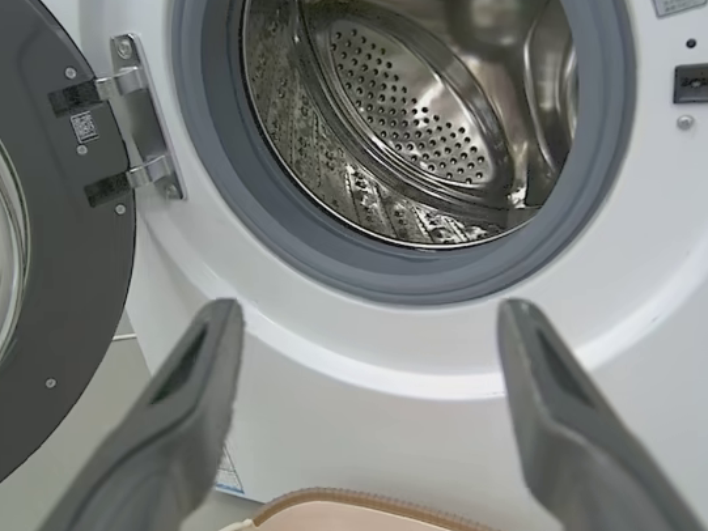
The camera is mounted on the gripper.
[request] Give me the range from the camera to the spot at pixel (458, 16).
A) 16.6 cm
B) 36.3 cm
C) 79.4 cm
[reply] C) 79.4 cm
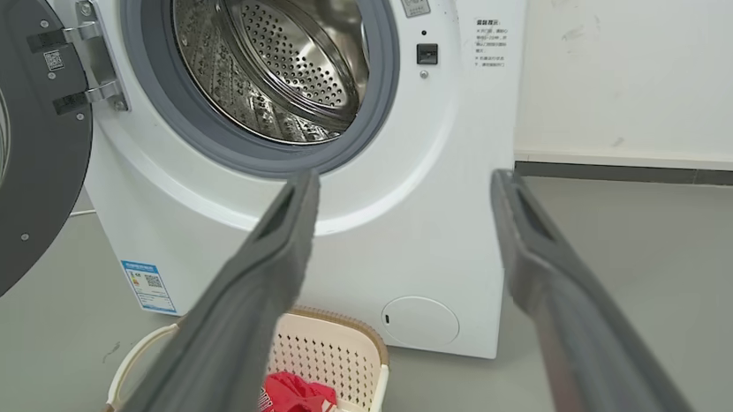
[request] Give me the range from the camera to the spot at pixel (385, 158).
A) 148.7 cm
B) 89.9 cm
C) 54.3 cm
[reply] C) 54.3 cm
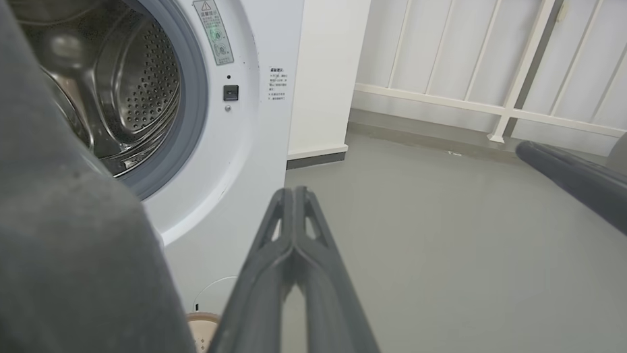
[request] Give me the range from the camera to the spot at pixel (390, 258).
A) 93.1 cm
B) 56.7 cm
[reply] A) 93.1 cm
